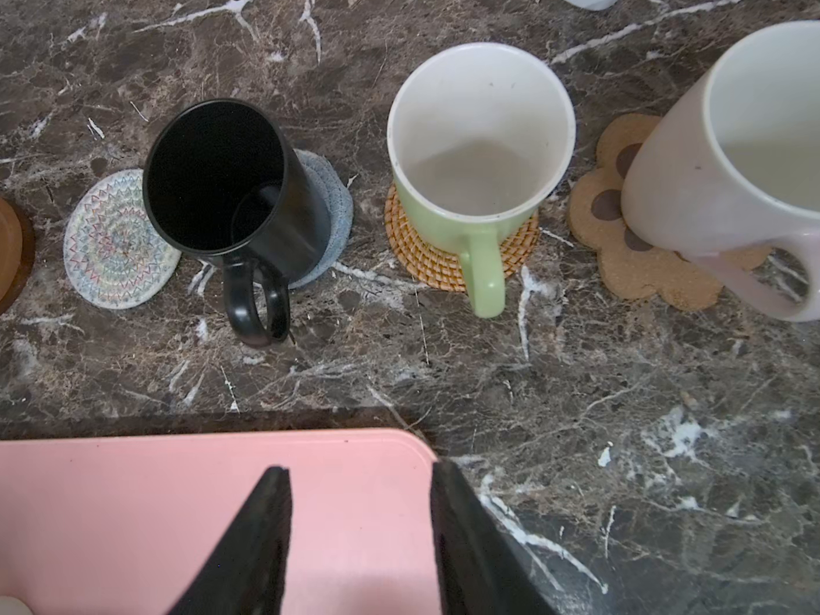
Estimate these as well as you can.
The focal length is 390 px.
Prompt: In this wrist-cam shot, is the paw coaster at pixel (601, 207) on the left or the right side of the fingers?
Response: right

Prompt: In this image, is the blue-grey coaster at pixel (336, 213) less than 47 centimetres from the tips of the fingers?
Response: yes

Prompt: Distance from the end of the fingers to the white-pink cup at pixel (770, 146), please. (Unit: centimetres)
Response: 26.4 centimetres

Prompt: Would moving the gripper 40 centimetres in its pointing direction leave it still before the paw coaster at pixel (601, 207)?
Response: no

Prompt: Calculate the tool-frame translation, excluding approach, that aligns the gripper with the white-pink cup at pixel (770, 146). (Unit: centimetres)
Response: right by 21.4 centimetres, up by 4.7 centimetres

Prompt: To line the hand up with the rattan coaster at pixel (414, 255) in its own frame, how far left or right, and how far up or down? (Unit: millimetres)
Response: right by 36 millimetres, down by 31 millimetres

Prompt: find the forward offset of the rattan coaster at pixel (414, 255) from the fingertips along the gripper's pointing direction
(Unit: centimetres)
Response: 18.8 centimetres

